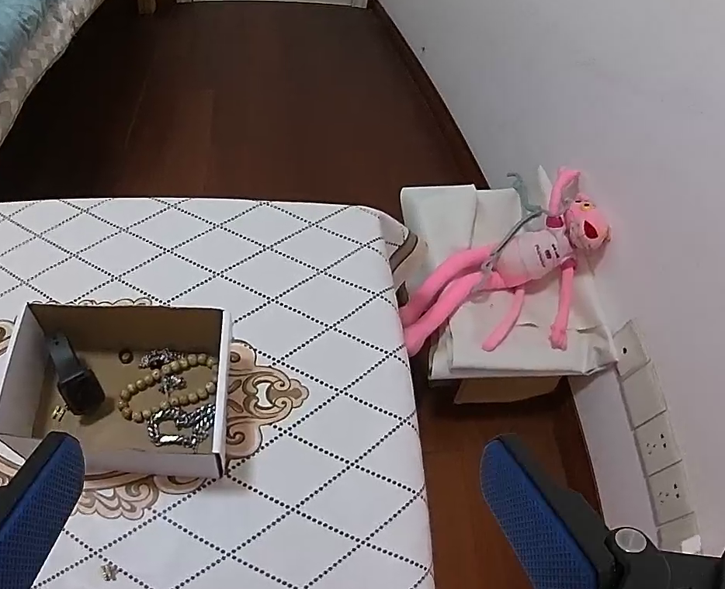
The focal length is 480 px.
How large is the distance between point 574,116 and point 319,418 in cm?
79.2

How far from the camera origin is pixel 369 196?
125.6 centimetres

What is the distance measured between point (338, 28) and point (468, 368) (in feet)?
5.756

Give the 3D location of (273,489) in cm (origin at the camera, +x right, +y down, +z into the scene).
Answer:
(-6.7, 15.6, 35.5)

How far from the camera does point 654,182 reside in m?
0.664

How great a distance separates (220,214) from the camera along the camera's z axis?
0.513 meters

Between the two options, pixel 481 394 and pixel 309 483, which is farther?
pixel 481 394

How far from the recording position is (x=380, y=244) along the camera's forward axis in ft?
1.753

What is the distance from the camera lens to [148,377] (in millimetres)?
376

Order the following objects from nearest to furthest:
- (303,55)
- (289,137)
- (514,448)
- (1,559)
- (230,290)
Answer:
(1,559), (514,448), (230,290), (289,137), (303,55)

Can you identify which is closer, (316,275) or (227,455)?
(227,455)

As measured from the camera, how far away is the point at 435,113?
153.1 centimetres

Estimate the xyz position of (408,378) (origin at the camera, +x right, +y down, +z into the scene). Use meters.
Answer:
(0.044, 0.078, 0.446)

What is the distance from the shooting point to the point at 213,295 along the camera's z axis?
0.450 metres

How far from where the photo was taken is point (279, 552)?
12.84 inches

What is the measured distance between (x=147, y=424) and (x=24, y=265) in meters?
0.240

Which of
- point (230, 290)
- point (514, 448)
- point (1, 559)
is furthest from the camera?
point (230, 290)

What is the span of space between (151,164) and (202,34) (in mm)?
885

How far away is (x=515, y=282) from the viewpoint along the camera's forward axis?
872 mm

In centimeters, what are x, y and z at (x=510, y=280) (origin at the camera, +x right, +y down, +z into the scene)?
(27.9, -2.6, 87.2)

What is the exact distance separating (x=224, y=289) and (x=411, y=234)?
28.3 centimetres

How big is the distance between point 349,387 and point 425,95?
55.82 inches

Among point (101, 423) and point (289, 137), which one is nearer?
point (101, 423)
